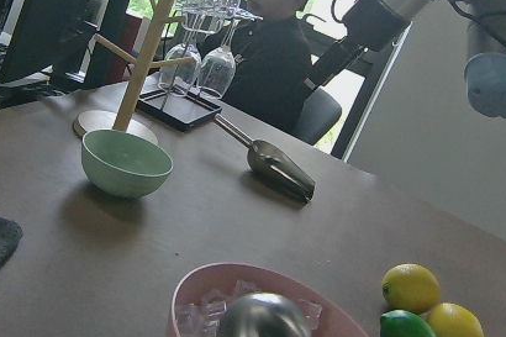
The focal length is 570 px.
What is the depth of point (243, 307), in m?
0.247
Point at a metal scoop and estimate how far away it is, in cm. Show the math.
Location: (279, 172)
Edges: (216, 114), (309, 199)
Span in pixels = sqrt((309 - 216)^2 + (199 - 114)^2) = 126 px
Physical span ≈ 24.3 cm
Depth = focal length * physical span / span in pixels = 570 * 24.3 / 126 = 109.9 cm
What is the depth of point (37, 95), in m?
1.190
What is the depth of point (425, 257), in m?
1.004
